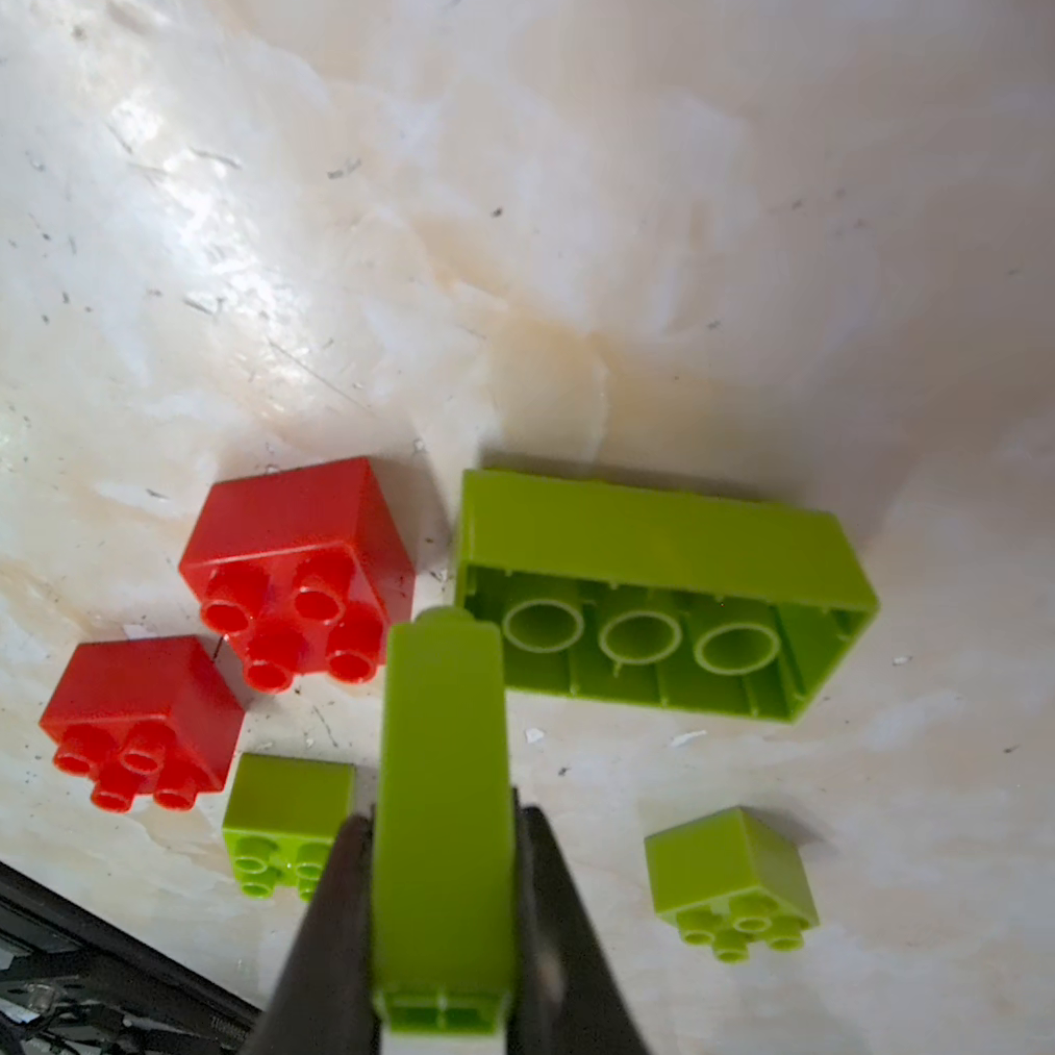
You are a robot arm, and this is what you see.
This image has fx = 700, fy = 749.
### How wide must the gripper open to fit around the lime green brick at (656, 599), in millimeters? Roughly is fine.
36 millimeters

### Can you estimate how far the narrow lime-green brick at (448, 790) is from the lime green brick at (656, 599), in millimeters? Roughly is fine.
48 millimeters

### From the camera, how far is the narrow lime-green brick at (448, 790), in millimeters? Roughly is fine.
81 millimeters

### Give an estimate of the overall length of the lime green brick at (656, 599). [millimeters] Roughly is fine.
63 millimeters

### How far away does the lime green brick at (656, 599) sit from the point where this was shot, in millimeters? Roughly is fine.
112 millimeters

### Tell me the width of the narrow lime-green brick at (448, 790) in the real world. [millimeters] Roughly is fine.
15 millimeters

